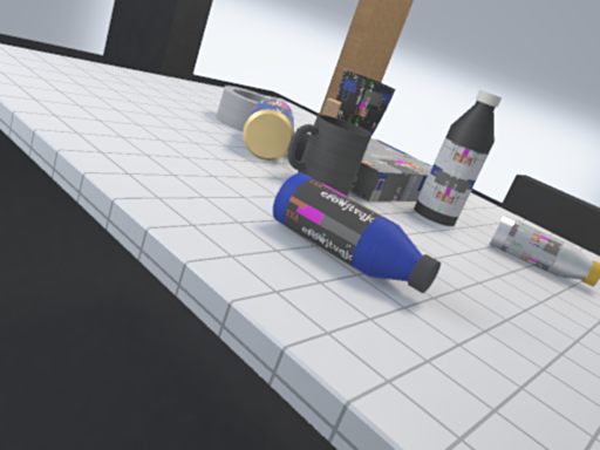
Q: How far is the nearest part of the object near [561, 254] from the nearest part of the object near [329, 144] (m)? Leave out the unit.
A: 0.19
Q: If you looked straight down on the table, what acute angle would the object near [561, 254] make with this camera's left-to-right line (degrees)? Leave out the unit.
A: 27
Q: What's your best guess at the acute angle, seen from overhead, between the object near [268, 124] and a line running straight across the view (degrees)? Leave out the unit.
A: 90
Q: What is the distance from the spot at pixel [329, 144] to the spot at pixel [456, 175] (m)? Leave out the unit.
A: 0.18
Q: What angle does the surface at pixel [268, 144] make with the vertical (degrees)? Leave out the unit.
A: 0
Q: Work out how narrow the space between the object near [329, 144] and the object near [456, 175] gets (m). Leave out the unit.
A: 0.10
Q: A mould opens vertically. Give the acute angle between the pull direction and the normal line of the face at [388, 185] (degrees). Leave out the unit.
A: 90
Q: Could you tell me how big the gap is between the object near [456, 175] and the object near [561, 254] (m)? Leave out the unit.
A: 0.05
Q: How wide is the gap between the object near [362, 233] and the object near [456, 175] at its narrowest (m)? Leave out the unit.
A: 0.24
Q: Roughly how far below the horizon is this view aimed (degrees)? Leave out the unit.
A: 19
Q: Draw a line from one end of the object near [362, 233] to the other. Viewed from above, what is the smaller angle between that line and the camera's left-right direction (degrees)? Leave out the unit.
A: 36
